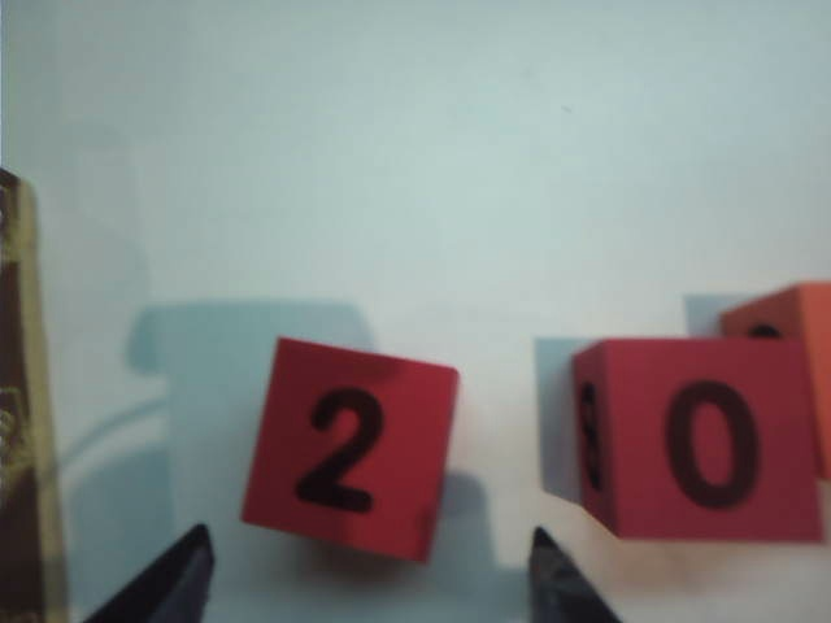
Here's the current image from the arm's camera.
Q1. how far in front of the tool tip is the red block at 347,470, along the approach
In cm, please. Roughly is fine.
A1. 5

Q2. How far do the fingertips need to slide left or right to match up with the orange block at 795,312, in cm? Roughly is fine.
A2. 11 right

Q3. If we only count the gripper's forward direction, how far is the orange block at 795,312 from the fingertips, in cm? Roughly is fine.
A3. 7

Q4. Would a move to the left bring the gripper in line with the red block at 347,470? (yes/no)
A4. yes

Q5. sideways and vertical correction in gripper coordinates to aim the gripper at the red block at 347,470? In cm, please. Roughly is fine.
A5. 1 left / 3 down

